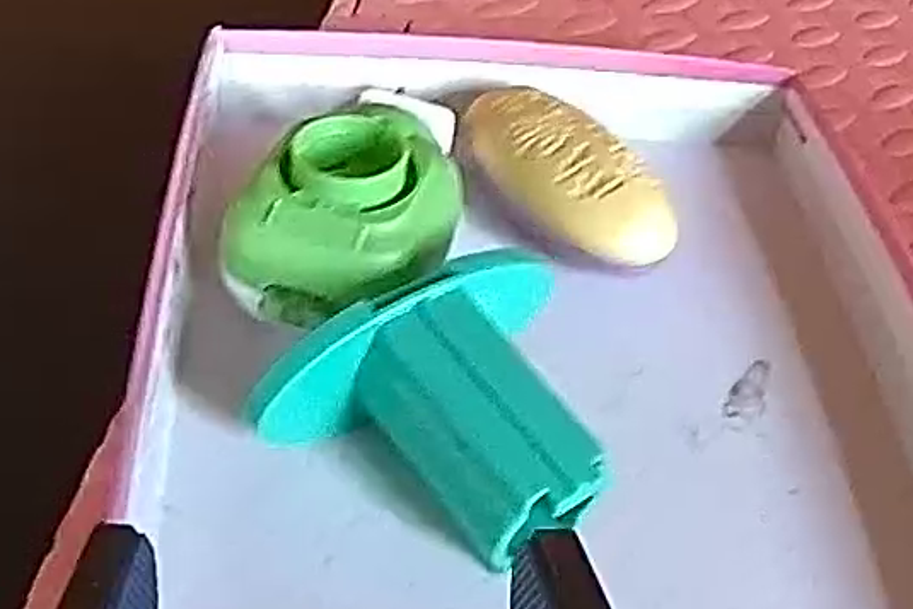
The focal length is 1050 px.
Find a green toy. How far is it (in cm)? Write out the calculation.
Pixel: (425, 360)
Edges: (379, 298), (499, 570)
Apparent size = √((499 − 379)² + (570 − 298)²) = 297 px
Actual size ≈ 6.0 cm
Distance from the camera = focal length × actual size / apparent size = 1050 × 6.0 / 297 = 21.2 cm
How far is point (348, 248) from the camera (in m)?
0.24
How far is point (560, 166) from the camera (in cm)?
27.5
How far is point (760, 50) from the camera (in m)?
0.38
